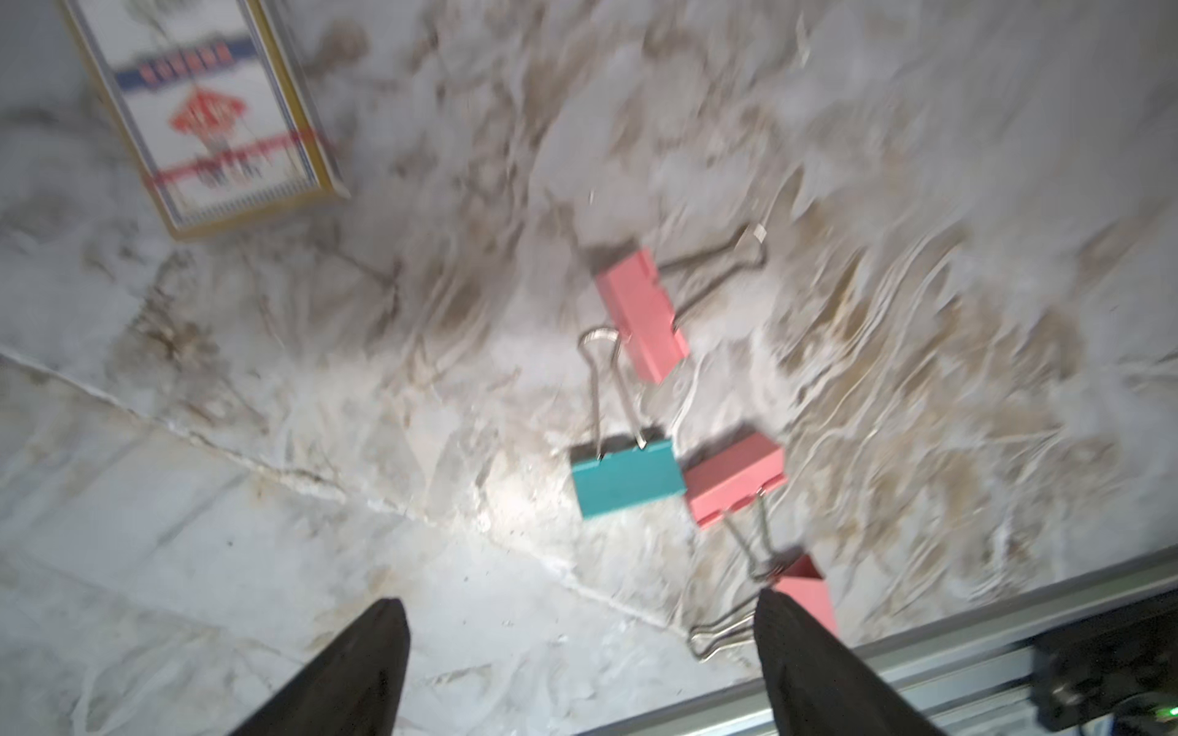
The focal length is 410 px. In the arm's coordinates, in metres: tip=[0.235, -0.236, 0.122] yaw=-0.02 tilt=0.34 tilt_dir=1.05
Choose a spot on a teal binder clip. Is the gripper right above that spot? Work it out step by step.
Teal binder clip: at (623, 479)
Where the gripper would land: (545, 453)
Offset right in the picture ≈ 0.035 m
Offset up in the picture ≈ -0.009 m
Picture right, in the arm's axes = (cos(yaw), sin(yaw)) = (cos(-0.02), sin(-0.02)) = (1.000, -0.020)
Picture up, in the arm's axes = (-sin(yaw), cos(yaw)) = (0.020, 1.000)
Move = offset right · picture right + offset up · picture up = 0.035 · (1.000, -0.020) + (-0.009) · (0.020, 1.000) = (0.035, -0.010) m
New position = tip + move = (0.235, -0.236) + (0.035, -0.010) = (0.270, -0.246) m
Length of the move = √(0.035² + (-0.010)²) = 0.036 m
Lined up (within 0.02 m)? 0.036 ≥ 0.02, so no
